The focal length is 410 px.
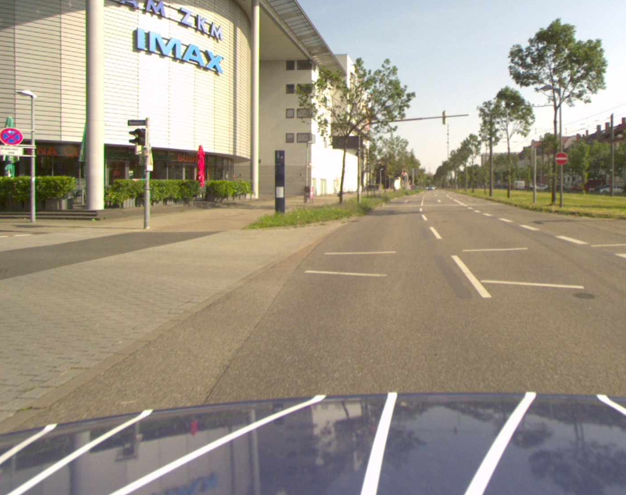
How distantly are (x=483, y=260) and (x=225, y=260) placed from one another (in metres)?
6.23

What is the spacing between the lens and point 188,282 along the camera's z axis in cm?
790

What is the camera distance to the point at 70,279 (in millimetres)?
8155

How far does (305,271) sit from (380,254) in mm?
2131

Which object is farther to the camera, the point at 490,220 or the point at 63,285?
the point at 490,220

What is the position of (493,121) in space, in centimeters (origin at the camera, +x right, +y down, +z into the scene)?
(1506, -1027, 3070)

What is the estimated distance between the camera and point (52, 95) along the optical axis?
24798mm

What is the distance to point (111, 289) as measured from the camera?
7447 millimetres

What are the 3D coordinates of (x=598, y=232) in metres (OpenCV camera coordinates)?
(11.12, -0.47, 14.11)

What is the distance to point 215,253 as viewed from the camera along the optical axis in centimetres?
1067

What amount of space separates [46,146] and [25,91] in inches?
127

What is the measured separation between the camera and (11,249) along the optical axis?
1186 centimetres

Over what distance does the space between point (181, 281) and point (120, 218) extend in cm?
1126

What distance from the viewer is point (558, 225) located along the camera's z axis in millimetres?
16742

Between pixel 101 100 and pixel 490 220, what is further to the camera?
pixel 490 220

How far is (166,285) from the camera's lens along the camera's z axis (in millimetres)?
7606

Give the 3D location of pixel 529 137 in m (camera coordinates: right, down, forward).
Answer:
(19.10, -9.45, 32.06)

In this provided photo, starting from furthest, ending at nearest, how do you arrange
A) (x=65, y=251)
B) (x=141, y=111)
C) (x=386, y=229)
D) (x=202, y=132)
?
1. (x=202, y=132)
2. (x=141, y=111)
3. (x=386, y=229)
4. (x=65, y=251)

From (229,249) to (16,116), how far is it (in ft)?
65.5

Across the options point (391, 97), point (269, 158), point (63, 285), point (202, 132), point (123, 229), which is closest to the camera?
point (63, 285)

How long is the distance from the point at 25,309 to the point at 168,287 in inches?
69.1

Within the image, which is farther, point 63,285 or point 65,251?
point 65,251

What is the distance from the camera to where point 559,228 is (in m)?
16.0
